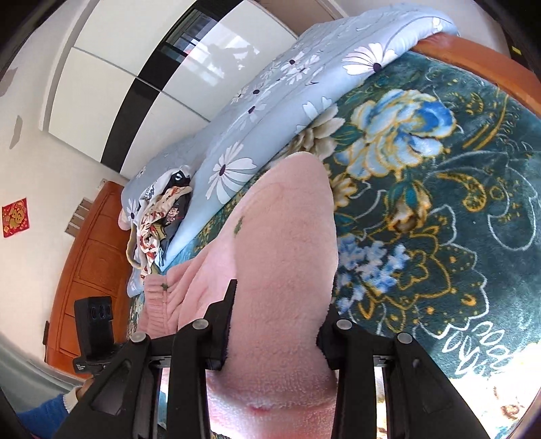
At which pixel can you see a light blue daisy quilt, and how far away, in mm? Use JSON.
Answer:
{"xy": [271, 111], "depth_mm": 494}

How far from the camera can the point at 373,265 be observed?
0.215 meters

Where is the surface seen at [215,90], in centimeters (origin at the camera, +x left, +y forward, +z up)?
(44.3, 136.0, 115.4)

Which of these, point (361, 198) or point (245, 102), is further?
point (245, 102)

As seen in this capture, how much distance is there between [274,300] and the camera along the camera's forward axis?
8.8 cm

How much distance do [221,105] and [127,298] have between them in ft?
5.627

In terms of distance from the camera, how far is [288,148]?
1.507 ft

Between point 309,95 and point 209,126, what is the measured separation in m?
1.129

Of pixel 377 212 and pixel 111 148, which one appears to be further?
pixel 111 148

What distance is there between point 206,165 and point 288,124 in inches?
17.32

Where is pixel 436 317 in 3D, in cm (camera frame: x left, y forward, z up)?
(-15.8, 13.7, -8.1)

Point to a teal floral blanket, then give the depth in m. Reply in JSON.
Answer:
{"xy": [440, 220], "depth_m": 0.170}

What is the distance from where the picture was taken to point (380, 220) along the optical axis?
0.231m

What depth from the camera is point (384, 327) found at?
0.571 ft

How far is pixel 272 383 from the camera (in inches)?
2.41

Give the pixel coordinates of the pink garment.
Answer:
(287, 236)

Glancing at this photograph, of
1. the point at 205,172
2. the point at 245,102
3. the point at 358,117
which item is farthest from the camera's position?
the point at 245,102

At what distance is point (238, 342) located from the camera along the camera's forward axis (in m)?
0.074

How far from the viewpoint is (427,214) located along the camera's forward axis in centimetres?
18.3

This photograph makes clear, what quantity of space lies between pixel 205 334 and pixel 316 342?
0.045 m
